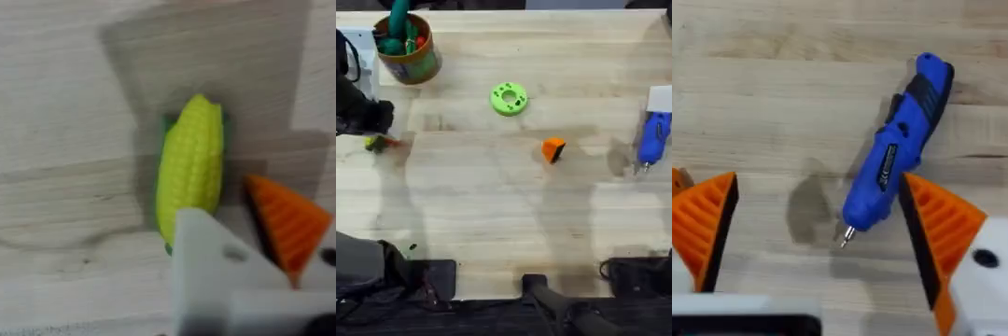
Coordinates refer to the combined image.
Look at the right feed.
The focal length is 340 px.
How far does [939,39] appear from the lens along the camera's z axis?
0.407m

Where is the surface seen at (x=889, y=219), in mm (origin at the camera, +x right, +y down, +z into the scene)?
(56, 59, 397)

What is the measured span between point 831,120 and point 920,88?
0.345 ft

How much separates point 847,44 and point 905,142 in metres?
0.142

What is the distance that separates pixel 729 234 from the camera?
0.393 m

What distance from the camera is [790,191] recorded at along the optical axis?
39.6 centimetres

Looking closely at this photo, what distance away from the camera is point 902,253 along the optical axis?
0.396 meters

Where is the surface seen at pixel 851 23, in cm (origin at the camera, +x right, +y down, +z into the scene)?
(1.4, -17.3, 40.5)

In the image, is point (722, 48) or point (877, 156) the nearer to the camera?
point (877, 156)

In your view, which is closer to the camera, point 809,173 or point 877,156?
point 877,156

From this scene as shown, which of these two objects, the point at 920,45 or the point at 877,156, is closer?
the point at 877,156

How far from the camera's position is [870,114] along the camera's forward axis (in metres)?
0.401

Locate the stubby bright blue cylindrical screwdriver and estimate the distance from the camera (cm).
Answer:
(897, 163), 35.9 cm

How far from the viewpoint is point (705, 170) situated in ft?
1.297

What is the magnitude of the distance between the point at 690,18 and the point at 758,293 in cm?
34.0

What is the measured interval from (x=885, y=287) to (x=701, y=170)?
0.253 metres

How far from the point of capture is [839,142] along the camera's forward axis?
1.311 ft

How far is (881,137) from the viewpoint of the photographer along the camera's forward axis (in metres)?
0.364
